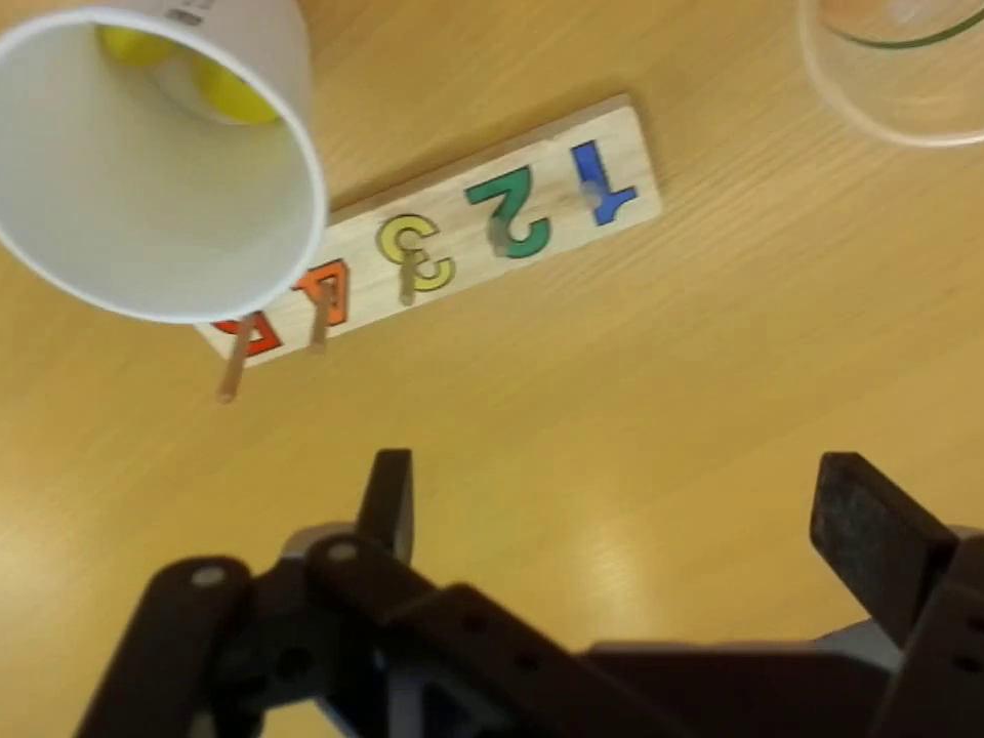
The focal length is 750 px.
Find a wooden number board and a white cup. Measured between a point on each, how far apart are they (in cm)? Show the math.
Wooden number board: at (573, 175), depth ≈ 30.5 cm
White cup: at (122, 204), depth ≈ 23.5 cm
Offset across the image ≈ 15.2 cm
Depth offset = 30.5 - 23.5 = 7.0 cm
Straight-line distance = √(offset across the image² + depth offset²) = √(15.2² + 7.0²) = 16.7 cm
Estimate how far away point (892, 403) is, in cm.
43.0
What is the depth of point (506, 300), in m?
0.364
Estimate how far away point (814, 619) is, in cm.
60.5
